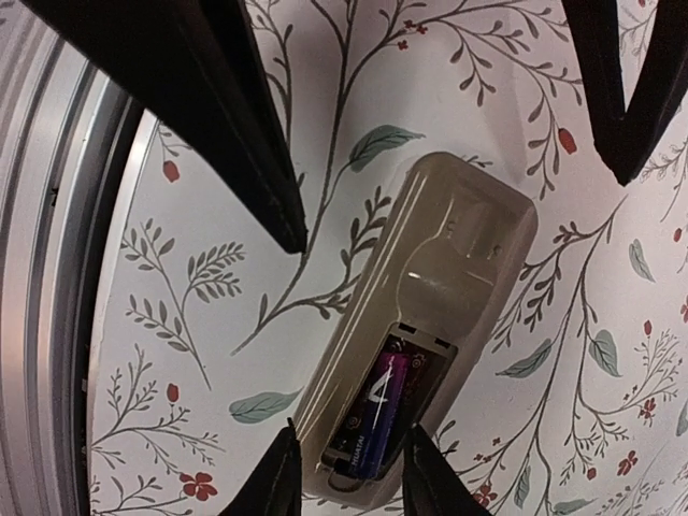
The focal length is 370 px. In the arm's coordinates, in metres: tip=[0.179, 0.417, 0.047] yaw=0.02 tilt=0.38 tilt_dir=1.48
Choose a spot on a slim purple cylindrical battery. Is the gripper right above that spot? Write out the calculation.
Slim purple cylindrical battery: at (388, 375)
Spot straight below the gripper: (347, 416)
Offset right in the image ≈ 0.012 m
Offset up in the image ≈ 0.014 m
Image right, in the arm's axes = (cos(yaw), sin(yaw)) = (cos(0.02), sin(0.02)) = (1.000, 0.020)
Image up, in the arm's axes = (-sin(yaw), cos(yaw)) = (-0.020, 1.000)
Move = offset right × image right + offset up × image up = 0.012 × (1.000, 0.020) + 0.014 × (-0.020, 1.000) = (0.012, 0.014) m
Target = tip + move = (0.179, 0.417) + (0.012, 0.014) = (0.191, 0.431) m
Distance to move = √(0.012² + 0.014²) = 0.018 m
Lined up (within 0.02 m)? 0.018 < 0.02, so yes
